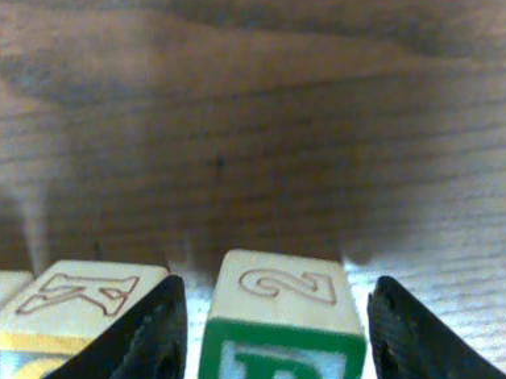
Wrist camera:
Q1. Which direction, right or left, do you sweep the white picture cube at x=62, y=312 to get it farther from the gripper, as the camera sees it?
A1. left

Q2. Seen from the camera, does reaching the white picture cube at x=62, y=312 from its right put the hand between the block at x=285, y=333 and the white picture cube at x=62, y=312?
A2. yes

